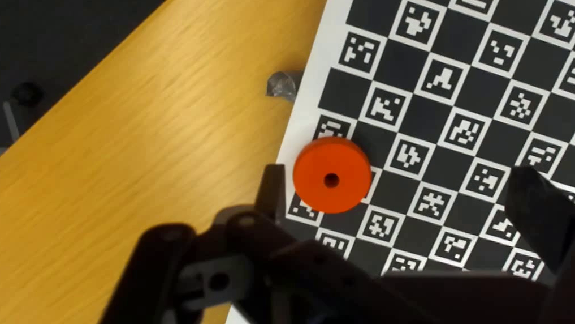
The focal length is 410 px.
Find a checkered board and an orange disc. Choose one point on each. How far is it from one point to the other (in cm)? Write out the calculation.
Checkered board: pixel (494, 65), depth ≈ 18.8 cm
Orange disc: pixel (331, 170), depth ≈ 19.3 cm
Offset in the image plane ≈ 8.8 cm
Depth offset = 19.3 - 18.8 = 0.5 cm
Straight-line distance = sqrt(offset in the image plane^2 + depth offset^2) = sqrt(8.8^2 + 0.5^2) = 8.8 cm
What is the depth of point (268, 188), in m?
0.135
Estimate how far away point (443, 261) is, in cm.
21.9
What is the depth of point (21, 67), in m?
1.346
